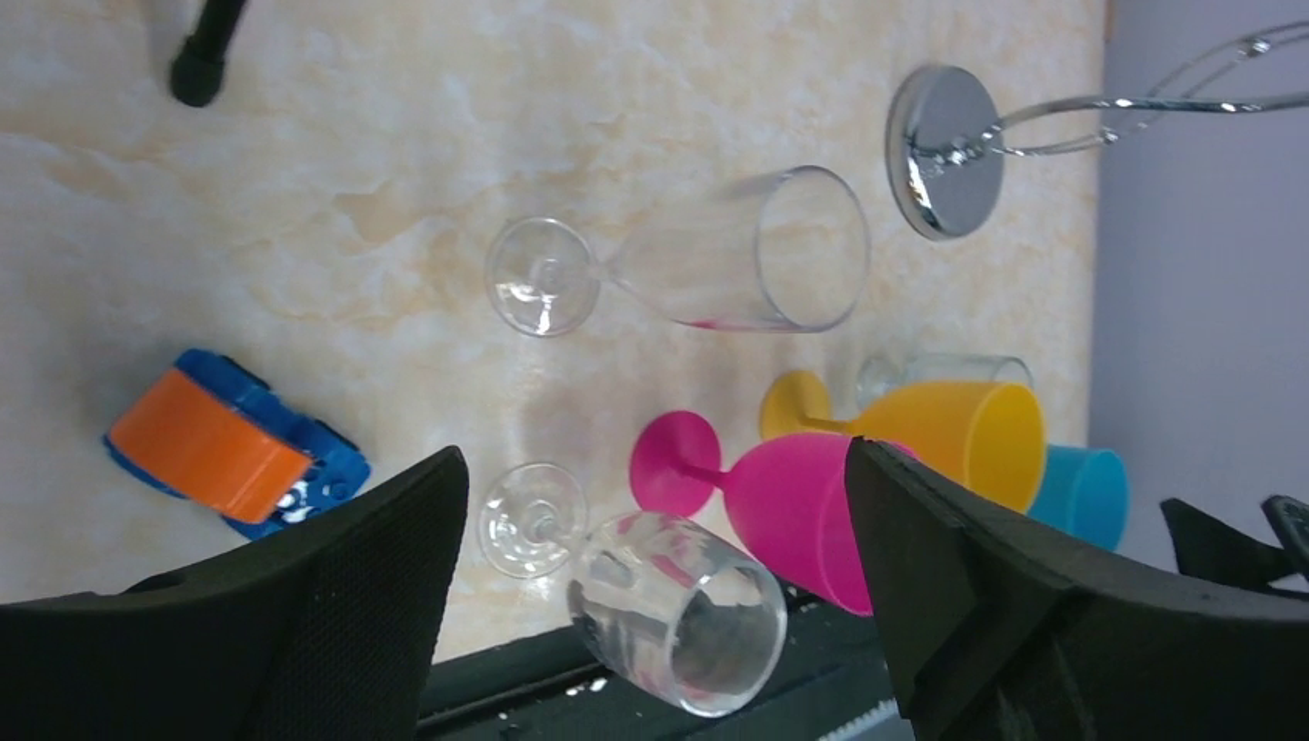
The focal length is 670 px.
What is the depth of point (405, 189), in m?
0.34
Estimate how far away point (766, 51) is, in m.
0.47
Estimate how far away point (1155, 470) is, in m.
0.79
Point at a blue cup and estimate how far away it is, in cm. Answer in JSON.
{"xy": [1084, 497], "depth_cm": 46.8}
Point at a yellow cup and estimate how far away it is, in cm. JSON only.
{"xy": [970, 425], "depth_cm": 35.3}
